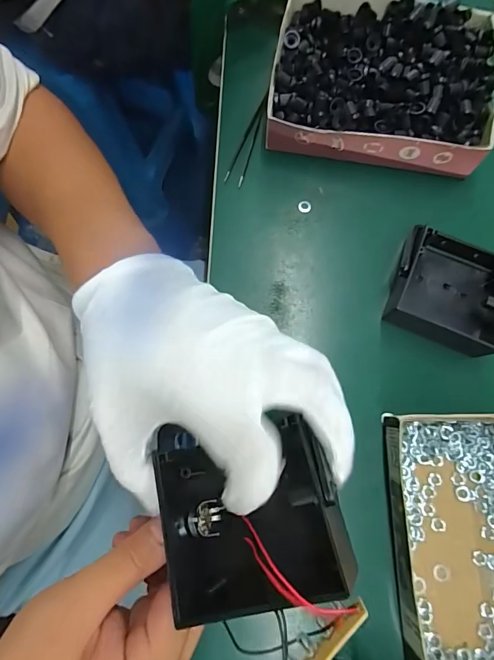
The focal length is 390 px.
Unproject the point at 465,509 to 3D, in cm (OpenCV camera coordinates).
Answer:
(16.8, 13.4, 30.7)

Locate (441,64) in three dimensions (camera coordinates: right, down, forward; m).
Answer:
(0.173, -0.239, 0.326)

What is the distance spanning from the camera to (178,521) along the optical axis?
229 mm

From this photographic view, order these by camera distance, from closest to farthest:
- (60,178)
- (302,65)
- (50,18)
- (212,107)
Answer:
(60,178) → (302,65) → (212,107) → (50,18)

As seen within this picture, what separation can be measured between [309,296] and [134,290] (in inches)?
6.86

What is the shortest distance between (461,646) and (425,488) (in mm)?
103

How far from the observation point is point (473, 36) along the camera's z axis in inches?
13.39

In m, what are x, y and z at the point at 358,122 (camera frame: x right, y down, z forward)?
(0.099, -0.187, 0.329)

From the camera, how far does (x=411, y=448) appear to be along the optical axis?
0.310 m

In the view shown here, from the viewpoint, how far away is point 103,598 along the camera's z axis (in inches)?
8.12

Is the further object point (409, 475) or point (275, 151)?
point (275, 151)

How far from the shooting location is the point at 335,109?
32.9 cm

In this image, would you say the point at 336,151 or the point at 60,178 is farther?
the point at 336,151

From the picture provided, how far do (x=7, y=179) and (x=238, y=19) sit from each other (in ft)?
0.933

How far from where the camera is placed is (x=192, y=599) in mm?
210

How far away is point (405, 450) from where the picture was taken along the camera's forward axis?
12.17 inches

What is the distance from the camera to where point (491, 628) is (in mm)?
292

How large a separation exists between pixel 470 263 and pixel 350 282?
109 mm

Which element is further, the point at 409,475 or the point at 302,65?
the point at 302,65

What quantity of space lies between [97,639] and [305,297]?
0.262 m

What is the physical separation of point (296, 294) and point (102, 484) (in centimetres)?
27.7

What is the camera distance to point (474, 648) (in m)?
0.290

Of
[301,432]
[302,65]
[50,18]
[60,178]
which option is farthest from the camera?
[50,18]
